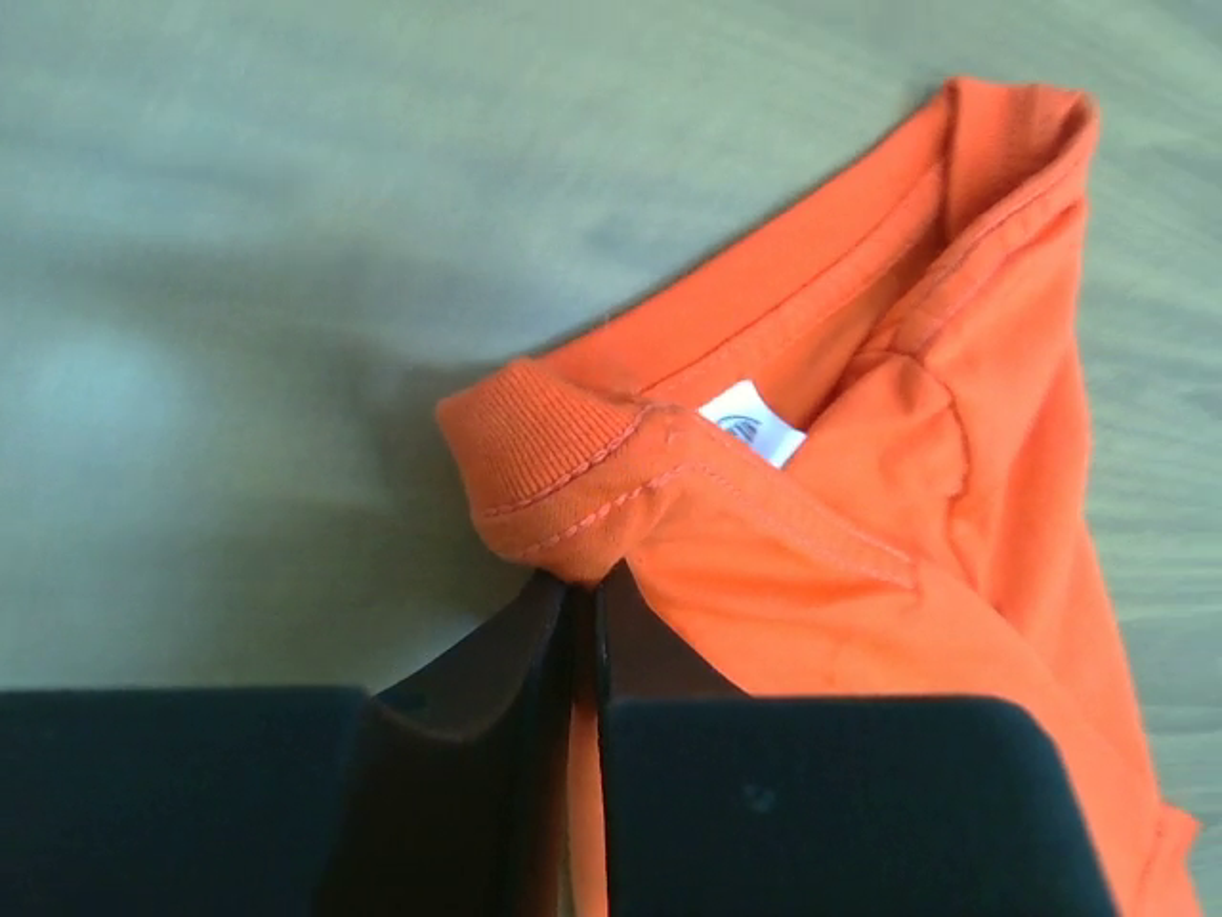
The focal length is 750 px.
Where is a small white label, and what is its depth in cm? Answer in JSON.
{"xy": [739, 411], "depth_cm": 17.1}
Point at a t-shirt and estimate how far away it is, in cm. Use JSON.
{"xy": [902, 549], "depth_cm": 19.1}
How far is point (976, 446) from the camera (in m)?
0.192
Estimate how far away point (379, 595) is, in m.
0.148
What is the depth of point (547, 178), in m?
0.150
